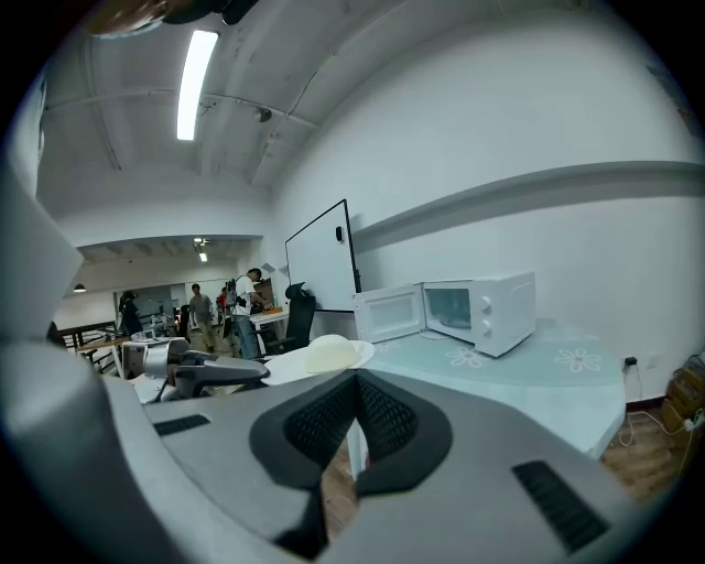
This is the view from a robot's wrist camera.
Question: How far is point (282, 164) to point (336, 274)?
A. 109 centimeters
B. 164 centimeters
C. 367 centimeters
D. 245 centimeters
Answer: D.

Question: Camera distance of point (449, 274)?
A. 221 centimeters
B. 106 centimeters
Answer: B.

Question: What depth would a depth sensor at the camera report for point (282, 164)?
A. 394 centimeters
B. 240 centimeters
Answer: B.

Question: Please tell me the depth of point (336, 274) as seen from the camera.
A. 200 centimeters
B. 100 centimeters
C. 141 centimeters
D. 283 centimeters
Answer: C.

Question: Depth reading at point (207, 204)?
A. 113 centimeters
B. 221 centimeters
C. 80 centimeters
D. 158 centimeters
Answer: B.

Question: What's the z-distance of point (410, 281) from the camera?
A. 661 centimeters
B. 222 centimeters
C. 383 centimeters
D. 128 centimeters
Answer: D.

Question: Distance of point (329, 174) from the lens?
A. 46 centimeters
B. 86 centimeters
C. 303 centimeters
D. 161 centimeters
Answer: D.

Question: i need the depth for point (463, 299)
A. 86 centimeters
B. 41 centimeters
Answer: A.

